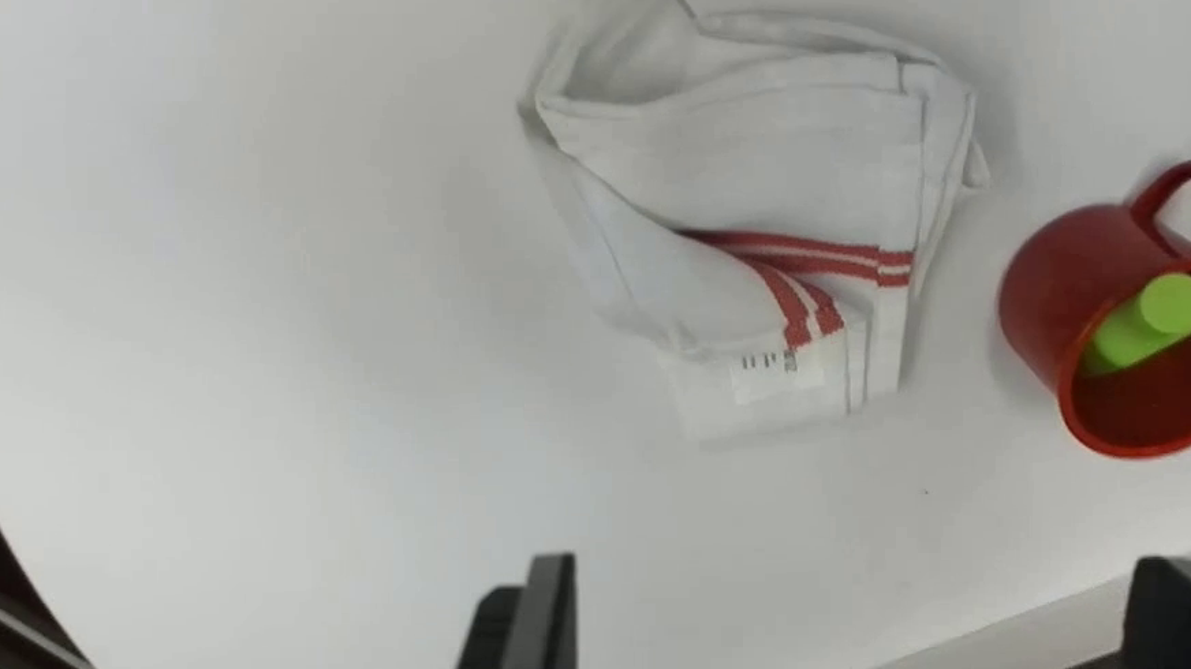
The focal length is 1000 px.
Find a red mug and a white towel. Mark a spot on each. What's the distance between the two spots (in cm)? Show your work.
Red mug: at (1143, 410), depth ≈ 42.3 cm
White towel: at (761, 157), depth ≈ 36.5 cm
Offset in the image plane ≈ 19.0 cm
Depth offset = 42.3 - 36.5 = 5.8 cm
Distance = √(offset in the image plane² + depth offset²) = √(19.0² + 5.8²) = 19.9 cm
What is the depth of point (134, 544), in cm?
48.9
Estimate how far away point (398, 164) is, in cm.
39.0
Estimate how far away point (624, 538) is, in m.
0.513
